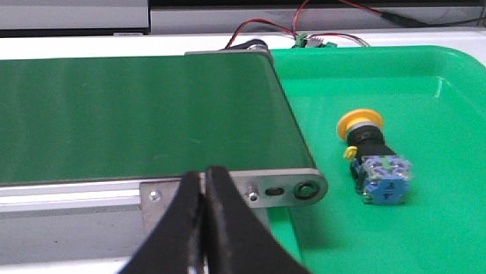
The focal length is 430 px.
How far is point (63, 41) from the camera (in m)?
0.551
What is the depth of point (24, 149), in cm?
28.1
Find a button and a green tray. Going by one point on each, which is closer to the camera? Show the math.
Button: pixel (373, 155), depth ≈ 33.7 cm
Green tray: pixel (442, 254), depth ≈ 29.5 cm
Comparison: 29.5 < 33.7
Answer: green tray
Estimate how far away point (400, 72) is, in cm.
48.2
